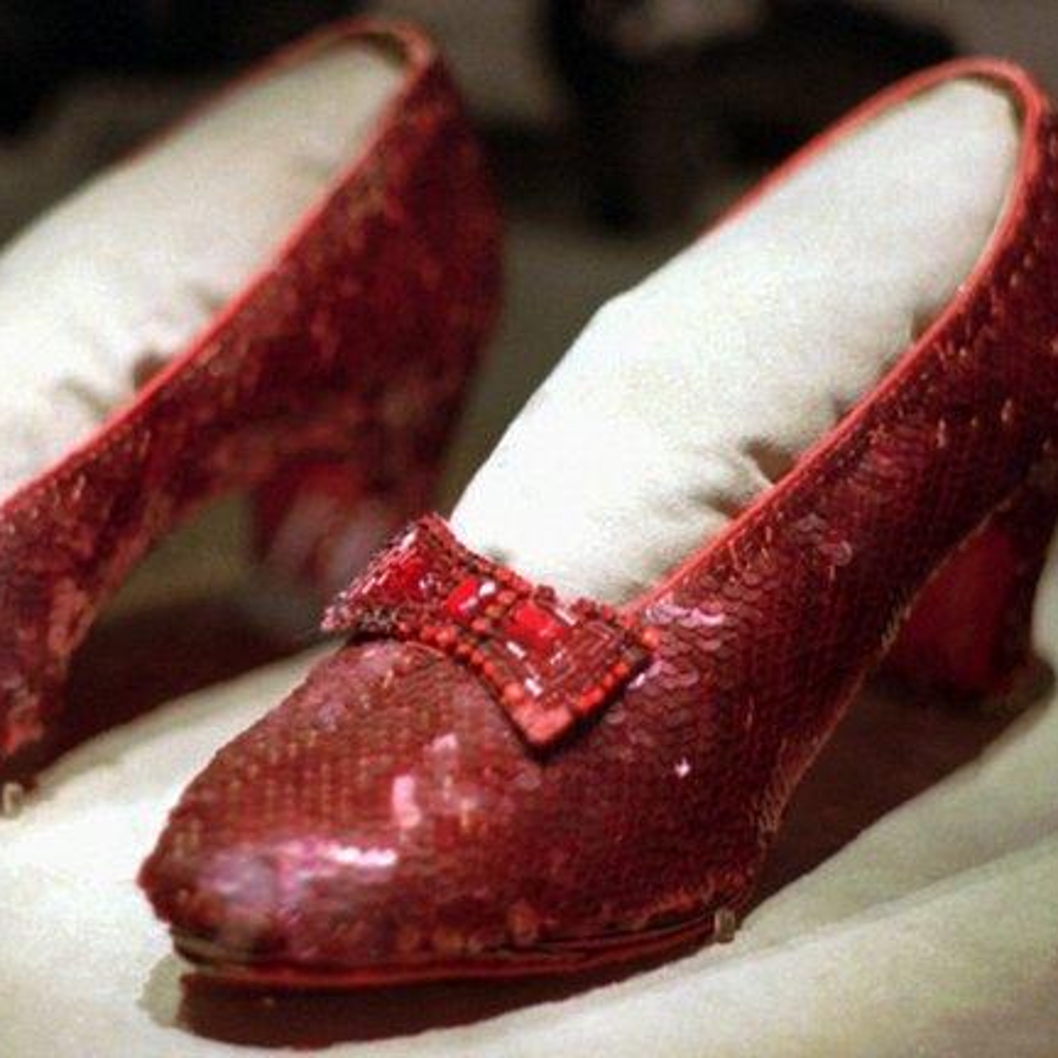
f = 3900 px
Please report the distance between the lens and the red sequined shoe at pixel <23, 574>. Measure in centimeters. 68.2 cm or so.
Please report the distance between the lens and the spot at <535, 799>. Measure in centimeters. 61.0 cm or so.
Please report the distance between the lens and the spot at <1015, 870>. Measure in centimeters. 66.1 cm or so.
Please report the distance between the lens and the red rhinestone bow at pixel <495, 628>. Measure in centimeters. 62.5 cm or so.
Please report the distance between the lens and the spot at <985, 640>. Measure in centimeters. 72.0 cm or so.
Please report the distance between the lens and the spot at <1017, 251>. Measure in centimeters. 67.8 cm or so.
